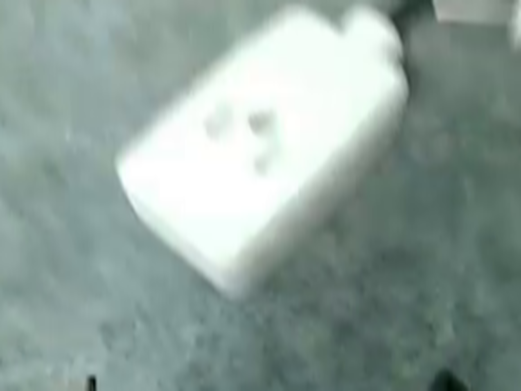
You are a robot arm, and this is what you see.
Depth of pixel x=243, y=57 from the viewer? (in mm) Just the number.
150

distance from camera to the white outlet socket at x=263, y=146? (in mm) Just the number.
143

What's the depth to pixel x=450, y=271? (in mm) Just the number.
151

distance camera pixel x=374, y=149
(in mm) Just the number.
146

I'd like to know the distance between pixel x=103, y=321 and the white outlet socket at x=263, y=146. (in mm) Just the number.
49

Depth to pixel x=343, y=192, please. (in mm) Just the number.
146

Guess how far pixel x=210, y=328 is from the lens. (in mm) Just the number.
155

